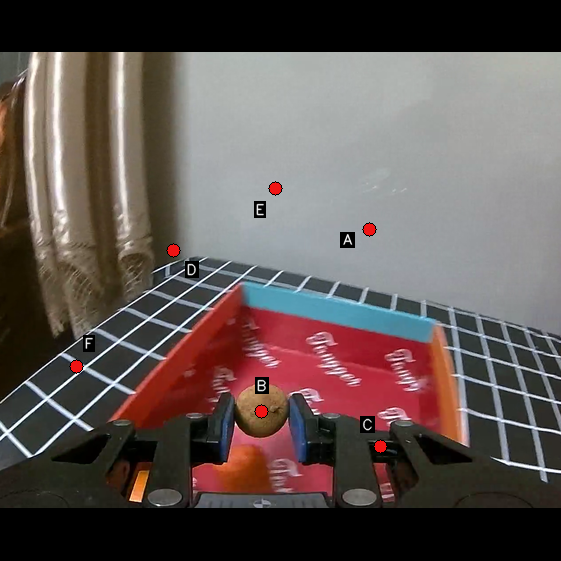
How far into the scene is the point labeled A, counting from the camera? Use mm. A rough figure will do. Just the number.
443
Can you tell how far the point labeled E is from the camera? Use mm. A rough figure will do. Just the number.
473
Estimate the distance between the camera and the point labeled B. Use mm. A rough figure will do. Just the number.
119
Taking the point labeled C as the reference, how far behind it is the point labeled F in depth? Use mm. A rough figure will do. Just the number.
163
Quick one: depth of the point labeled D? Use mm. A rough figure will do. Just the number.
576
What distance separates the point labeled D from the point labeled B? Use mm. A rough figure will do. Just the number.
504
